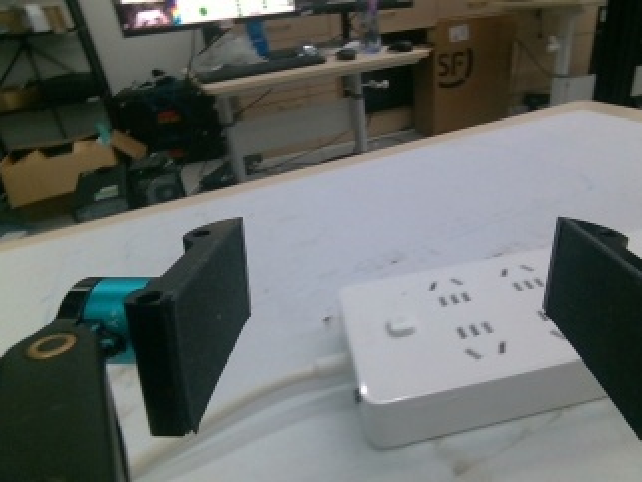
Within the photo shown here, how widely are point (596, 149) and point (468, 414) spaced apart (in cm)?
40.4

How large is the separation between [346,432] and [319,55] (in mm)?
1588

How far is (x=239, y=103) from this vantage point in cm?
251.1

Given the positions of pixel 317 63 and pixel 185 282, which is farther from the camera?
pixel 317 63

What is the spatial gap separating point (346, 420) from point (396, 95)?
106.62 inches

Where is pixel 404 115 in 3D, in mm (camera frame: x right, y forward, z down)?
(534, 2744, -800)

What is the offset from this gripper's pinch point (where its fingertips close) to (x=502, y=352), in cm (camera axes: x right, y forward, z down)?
(6.2, 7.8, 4.3)

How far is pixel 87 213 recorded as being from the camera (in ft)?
4.69

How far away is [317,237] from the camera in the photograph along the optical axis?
0.37m

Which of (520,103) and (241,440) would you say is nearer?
(241,440)

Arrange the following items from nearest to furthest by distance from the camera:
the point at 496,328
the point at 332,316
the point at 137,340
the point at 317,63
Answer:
the point at 137,340 → the point at 496,328 → the point at 332,316 → the point at 317,63

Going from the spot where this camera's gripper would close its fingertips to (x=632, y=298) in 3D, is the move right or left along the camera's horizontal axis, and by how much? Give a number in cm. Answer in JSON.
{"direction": "right", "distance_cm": 3.6}

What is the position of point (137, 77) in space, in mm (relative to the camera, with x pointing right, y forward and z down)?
(-1160, 2872, -1041)

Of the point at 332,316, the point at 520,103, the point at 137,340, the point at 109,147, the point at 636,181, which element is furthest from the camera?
the point at 520,103

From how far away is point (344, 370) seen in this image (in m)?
0.22

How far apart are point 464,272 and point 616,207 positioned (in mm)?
194

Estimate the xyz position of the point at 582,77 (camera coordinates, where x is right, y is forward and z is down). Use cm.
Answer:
(128.6, 202.3, -80.5)

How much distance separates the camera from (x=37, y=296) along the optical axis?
34.9 cm

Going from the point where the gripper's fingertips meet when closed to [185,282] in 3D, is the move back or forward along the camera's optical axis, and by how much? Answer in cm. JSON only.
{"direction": "back", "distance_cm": 3.8}

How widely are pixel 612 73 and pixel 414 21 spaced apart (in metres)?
1.52

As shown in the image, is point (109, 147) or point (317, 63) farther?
point (109, 147)

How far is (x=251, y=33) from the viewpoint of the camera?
69.94 inches

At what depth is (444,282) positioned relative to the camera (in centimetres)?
24.1

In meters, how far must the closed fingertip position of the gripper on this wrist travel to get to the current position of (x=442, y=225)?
0.26

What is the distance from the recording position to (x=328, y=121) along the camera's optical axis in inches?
79.53

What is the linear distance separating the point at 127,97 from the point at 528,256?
2.75 meters

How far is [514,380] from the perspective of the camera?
17.9 cm
